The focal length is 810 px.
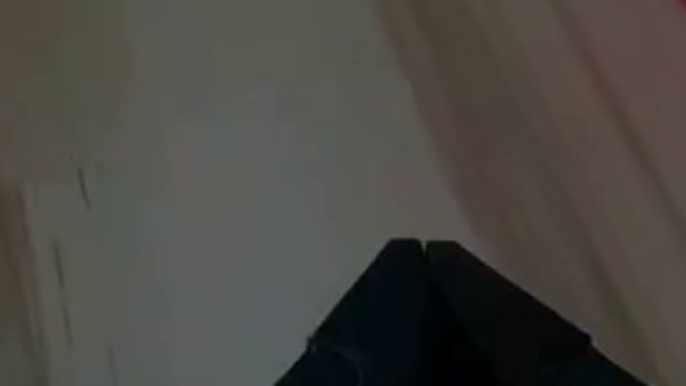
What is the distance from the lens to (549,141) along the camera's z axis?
215mm

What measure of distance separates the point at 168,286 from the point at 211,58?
65mm

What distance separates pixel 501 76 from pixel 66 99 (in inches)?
4.72

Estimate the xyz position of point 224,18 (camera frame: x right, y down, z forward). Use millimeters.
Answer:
(-34, -50, 230)

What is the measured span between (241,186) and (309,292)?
0.108 feet

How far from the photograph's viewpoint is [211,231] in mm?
208

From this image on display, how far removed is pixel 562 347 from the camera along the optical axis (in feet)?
0.245

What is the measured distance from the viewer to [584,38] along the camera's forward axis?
0.226 metres

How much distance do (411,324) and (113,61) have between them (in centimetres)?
17.1

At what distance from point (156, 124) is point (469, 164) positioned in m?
0.084

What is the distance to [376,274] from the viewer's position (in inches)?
3.66

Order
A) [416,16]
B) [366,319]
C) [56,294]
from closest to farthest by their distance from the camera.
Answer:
[366,319], [56,294], [416,16]

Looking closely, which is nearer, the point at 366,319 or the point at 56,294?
the point at 366,319

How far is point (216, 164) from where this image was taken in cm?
21.4

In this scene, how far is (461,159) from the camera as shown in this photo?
0.701ft

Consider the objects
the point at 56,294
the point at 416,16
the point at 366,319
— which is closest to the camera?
the point at 366,319

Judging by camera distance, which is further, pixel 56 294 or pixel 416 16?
pixel 416 16

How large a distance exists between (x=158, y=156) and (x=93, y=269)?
0.033 m

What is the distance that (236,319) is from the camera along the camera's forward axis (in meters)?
0.200

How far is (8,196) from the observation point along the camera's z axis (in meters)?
0.212

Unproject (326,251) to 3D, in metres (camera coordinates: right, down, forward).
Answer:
(-0.004, 0.014, 0.205)

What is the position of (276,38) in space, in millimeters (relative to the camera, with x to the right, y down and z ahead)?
(-19, -44, 228)
